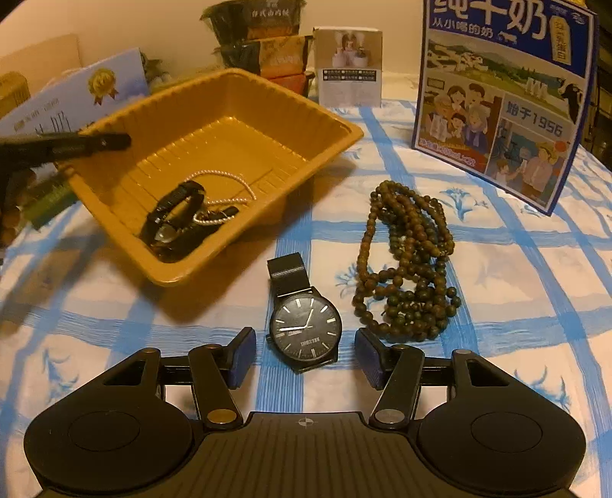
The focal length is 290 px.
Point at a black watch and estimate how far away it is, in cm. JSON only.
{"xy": [305, 334], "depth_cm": 15.6}
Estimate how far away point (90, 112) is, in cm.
29.7
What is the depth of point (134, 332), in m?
0.179
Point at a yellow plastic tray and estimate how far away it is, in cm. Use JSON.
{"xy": [234, 122], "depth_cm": 35.4}
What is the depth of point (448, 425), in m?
0.050
